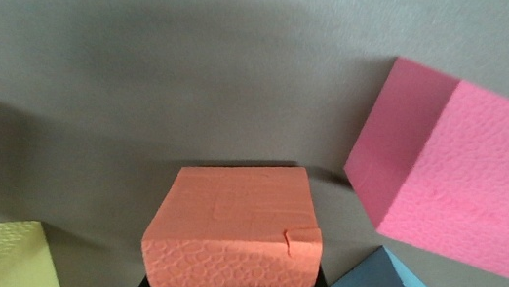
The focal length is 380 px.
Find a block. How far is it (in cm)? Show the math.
Location: (457, 170)
Edge pixels: (432, 251), (494, 93)
Span in the image = sqrt((494 - 432)^2 + (251 - 93)^2) = 170 px
Real span ≈ 5.8 cm
Depth = focal length * real span / span in the image = 380 * 5.8 / 170 = 13.0 cm
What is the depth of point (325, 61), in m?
0.170
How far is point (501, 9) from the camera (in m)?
0.162
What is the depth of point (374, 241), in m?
0.200
